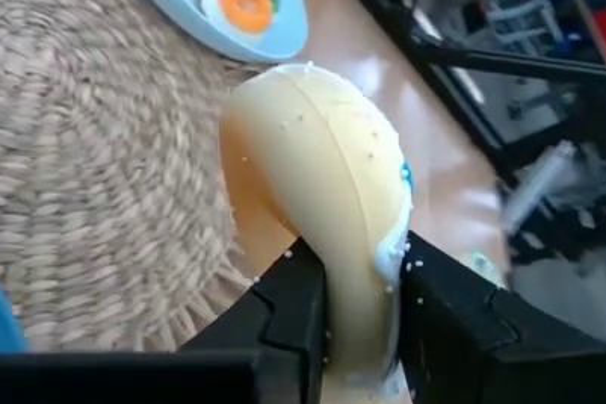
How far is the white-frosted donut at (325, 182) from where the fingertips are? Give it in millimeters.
Roughly 28 mm
